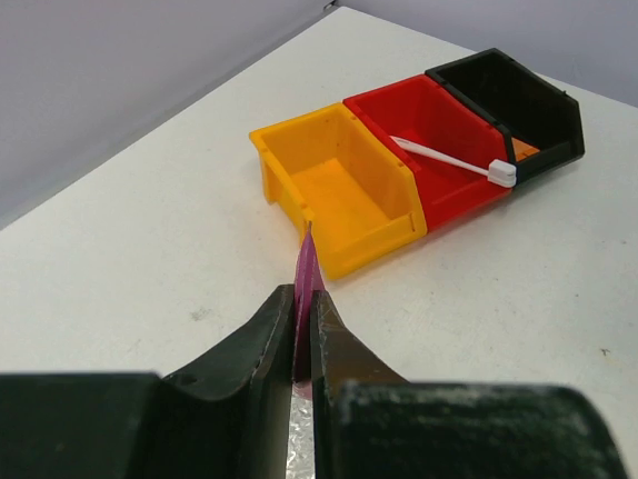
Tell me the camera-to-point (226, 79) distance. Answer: The depth is 70.7 cm.
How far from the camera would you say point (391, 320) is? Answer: Its depth is about 42.6 cm.
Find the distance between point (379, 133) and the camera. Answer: The depth is 47.3 cm.
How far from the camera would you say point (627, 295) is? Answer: 44.3 cm, roughly.
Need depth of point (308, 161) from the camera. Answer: 54.2 cm.
